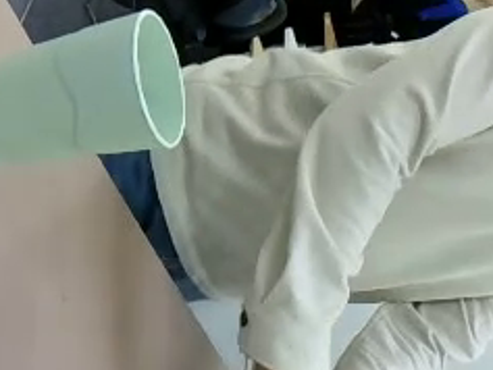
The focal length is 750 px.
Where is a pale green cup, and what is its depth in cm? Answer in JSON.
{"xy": [92, 92], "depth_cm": 42.6}
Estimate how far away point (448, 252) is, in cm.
87.1
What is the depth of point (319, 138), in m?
0.725
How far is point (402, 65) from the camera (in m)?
0.723
